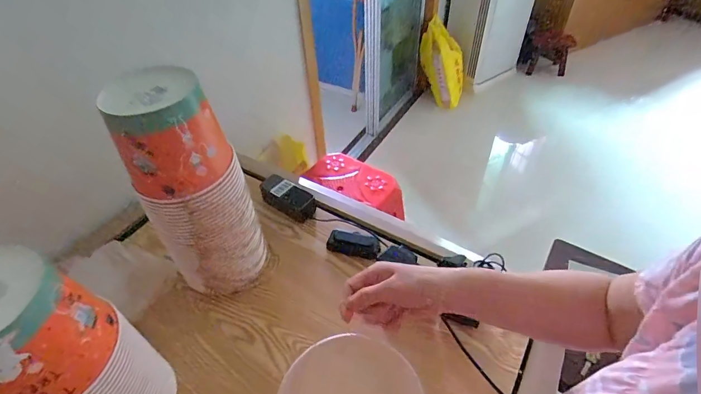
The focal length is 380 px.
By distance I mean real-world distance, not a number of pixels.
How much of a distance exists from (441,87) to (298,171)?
1.535m

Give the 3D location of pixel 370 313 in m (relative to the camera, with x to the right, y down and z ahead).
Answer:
(0.021, 0.126, 0.414)

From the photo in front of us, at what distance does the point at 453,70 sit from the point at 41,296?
2.385m

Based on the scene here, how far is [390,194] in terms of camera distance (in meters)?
1.206

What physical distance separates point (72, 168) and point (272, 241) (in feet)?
1.370

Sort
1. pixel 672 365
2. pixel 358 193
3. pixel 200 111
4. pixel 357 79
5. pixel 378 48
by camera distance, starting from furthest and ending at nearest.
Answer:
pixel 357 79
pixel 378 48
pixel 358 193
pixel 200 111
pixel 672 365

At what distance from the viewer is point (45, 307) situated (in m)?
0.374

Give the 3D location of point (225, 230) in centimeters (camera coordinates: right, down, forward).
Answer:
(-20.0, 5.3, 61.4)

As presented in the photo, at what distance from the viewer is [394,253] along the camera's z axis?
69.1 cm

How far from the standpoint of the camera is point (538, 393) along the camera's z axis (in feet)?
1.969

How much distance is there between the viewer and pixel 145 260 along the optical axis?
74.1 centimetres

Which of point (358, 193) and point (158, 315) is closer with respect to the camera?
point (158, 315)

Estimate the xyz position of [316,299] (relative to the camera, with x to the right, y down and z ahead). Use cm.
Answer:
(-6.3, 19.1, 71.0)

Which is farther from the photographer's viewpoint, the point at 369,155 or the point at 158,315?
the point at 369,155

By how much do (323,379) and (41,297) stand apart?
0.374 m

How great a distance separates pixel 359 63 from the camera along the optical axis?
226.2cm

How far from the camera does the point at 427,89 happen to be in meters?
2.475

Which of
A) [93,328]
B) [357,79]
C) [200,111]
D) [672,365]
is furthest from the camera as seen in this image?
[357,79]

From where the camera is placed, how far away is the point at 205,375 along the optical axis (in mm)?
612

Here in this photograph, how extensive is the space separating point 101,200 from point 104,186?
1.21 inches

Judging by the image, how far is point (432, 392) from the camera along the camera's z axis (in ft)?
1.941

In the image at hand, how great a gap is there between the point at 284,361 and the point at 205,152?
357mm

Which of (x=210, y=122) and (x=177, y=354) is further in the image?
(x=177, y=354)
